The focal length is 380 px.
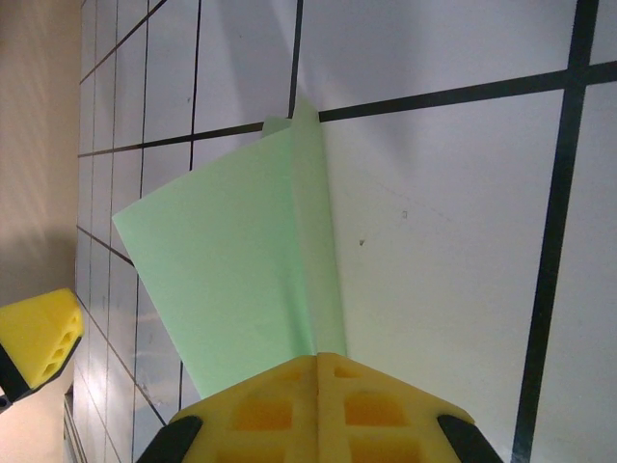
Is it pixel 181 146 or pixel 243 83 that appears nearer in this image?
pixel 243 83

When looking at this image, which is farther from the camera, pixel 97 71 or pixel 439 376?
pixel 97 71

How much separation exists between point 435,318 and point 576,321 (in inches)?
1.33

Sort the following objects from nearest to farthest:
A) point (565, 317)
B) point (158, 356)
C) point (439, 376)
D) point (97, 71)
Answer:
point (565, 317)
point (439, 376)
point (158, 356)
point (97, 71)

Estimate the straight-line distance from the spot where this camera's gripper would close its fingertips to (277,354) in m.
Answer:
0.035

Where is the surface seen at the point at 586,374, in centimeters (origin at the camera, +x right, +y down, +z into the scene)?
(5.8, 2.9, 7.8)

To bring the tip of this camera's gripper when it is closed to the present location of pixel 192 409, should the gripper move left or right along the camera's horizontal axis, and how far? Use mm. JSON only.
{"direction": "left", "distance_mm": 23}

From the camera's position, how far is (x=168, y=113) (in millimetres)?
263

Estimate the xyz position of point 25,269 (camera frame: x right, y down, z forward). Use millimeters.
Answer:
(-440, 53, 586)

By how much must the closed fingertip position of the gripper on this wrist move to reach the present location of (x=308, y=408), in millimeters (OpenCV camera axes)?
(-2, -4, -27)

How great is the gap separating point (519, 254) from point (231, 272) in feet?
0.272

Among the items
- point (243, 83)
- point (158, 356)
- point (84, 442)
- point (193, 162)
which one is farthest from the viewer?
point (84, 442)

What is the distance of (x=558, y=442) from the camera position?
0.269 feet

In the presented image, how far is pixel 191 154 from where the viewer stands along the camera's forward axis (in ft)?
0.766

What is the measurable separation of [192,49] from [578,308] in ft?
0.774

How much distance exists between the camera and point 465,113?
98 mm

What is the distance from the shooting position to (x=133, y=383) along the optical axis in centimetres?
33.3

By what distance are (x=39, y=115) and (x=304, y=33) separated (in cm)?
59.5

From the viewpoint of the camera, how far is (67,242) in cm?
61.7

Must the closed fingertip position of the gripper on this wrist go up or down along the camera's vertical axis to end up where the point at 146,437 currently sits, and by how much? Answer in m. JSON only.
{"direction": "down", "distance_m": 0.130}

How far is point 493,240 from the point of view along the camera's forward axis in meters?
0.093

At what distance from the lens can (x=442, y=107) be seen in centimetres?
10.3

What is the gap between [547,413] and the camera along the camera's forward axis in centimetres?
8.4

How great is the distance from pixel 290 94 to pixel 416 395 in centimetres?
12.5

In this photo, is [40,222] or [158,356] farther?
[40,222]

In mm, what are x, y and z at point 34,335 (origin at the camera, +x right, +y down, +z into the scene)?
(-170, 62, 234)

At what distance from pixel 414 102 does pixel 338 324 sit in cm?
7.3
